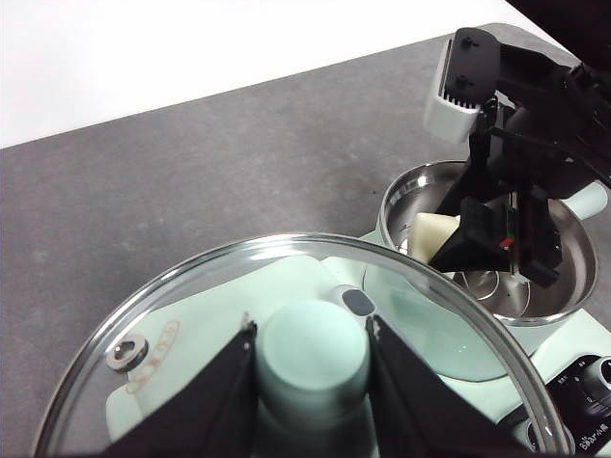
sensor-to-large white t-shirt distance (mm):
not in view
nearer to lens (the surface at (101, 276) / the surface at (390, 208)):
surface at (390, 208)
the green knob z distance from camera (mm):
105
